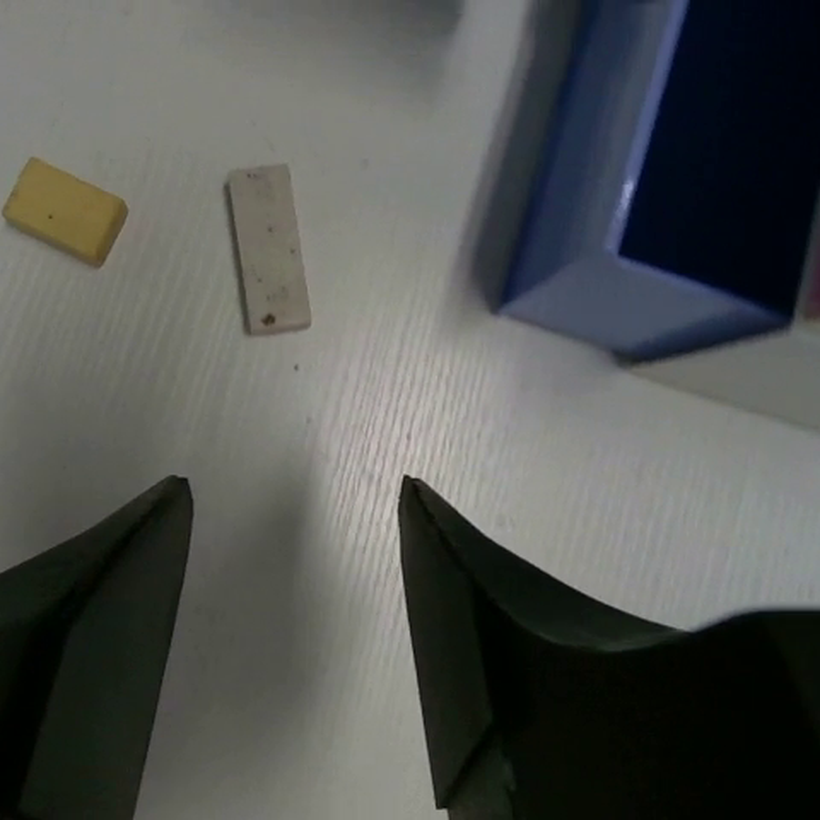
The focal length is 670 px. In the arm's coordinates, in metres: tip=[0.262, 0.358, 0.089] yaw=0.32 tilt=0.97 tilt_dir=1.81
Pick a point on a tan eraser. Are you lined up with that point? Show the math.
Tan eraser: pixel (65, 209)
Spot straight below the gripper: (275, 487)
Gap right in the picture ~ -0.070 m
Gap up in the picture ~ 0.088 m
Picture right, in the arm's axes = (cos(yaw), sin(yaw)) = (cos(0.32), sin(0.32)) = (0.949, 0.315)
Picture up, in the arm's axes = (-sin(yaw), cos(yaw)) = (-0.315, 0.949)
Move = gap right * picture right + gap up * picture up = -0.070 * (0.949, 0.315) + 0.088 * (-0.315, 0.949) = (-0.094, 0.061) m
Goal = tip + move = (0.262, 0.358) + (-0.094, 0.061) = (0.168, 0.419) m
Distance to move = sqrt((-0.094)**2 + 0.061**2) = 0.112 m
Lined up (within 0.02 m)? 0.112 >= 0.02, so no
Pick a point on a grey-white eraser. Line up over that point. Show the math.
Grey-white eraser: pixel (269, 246)
Spot straight below the gripper: (275, 487)
Gap right in the picture ~ -0.004 m
Gap up in the picture ~ 0.079 m
Picture right, in the arm's axes = (cos(yaw), sin(yaw)) = (cos(0.32), sin(0.32)) = (0.949, 0.315)
Picture up, in the arm's axes = (-sin(yaw), cos(yaw)) = (-0.315, 0.949)
Move = gap right * picture right + gap up * picture up = -0.004 * (0.949, 0.315) + 0.079 * (-0.315, 0.949) = (-0.029, 0.074) m
Goal = tip + move = (0.262, 0.358) + (-0.029, 0.074) = (0.233, 0.432) m
Distance to move = sqrt((-0.029)**2 + 0.074**2) = 0.079 m
Already lined up (within 0.02 m)? 0.079 >= 0.02, so no
